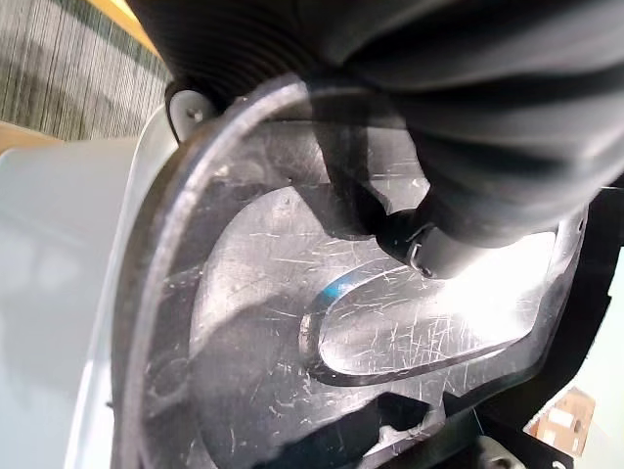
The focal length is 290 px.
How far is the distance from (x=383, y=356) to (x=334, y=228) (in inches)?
2.73

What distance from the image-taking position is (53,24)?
553 mm

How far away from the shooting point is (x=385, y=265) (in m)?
0.12

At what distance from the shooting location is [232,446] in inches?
3.83

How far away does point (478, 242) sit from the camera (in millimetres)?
76

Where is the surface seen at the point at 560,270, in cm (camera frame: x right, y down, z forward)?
(19.2, 2.8, 22.0)

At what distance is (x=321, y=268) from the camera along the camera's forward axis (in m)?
0.10

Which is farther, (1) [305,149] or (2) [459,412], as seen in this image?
(2) [459,412]

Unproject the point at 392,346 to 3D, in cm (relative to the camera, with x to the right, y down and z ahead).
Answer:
(3.7, 5.2, 13.3)

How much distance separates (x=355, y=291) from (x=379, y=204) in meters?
0.04

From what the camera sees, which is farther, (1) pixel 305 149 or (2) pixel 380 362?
(2) pixel 380 362

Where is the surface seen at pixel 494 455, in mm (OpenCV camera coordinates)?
(93, 113, 144)

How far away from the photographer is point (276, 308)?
0.09 m

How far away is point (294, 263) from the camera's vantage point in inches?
3.80

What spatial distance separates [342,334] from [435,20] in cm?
10.1

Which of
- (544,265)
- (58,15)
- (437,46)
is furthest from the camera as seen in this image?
(58,15)

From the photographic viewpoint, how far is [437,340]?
150 millimetres

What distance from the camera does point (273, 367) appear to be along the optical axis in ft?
0.31

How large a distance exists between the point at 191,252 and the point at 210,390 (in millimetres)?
42

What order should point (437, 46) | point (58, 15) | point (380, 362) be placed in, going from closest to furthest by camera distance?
point (437, 46) → point (380, 362) → point (58, 15)

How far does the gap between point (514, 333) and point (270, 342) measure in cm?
18.8

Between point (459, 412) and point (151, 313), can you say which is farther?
point (459, 412)

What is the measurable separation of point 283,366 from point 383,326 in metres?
0.05
